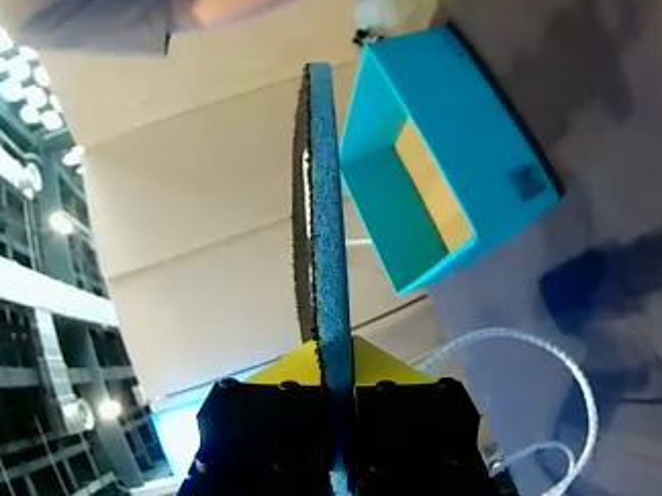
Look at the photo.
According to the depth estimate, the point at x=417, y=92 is 1.7 feet from the camera.
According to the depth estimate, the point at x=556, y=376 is 2.1 feet from the camera.
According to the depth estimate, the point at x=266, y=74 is 7.6 feet from the camera.
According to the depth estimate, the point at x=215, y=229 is 7.0 feet from the camera.
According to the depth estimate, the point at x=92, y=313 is 17.4 feet from the camera.
